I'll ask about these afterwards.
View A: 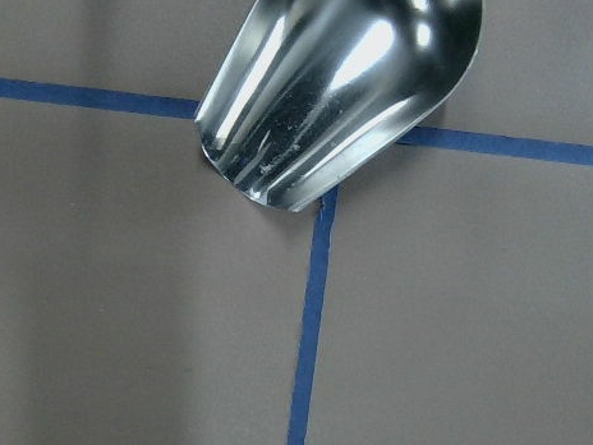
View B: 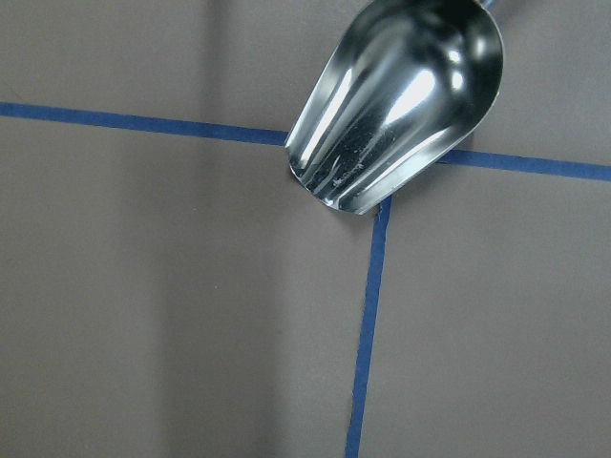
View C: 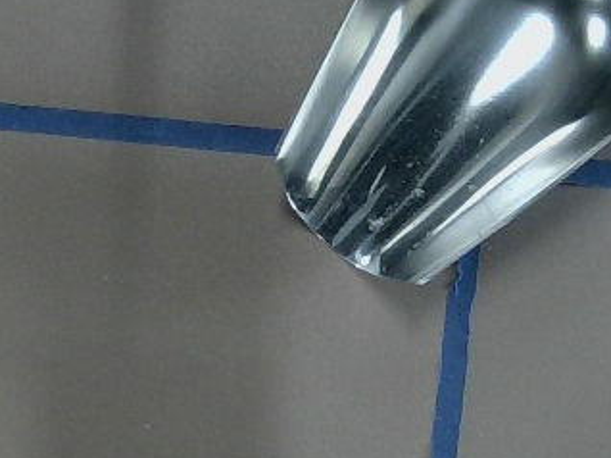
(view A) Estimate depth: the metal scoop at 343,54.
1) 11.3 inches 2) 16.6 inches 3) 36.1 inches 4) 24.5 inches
1)

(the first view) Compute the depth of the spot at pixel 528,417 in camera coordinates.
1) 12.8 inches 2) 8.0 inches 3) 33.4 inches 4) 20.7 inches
1)

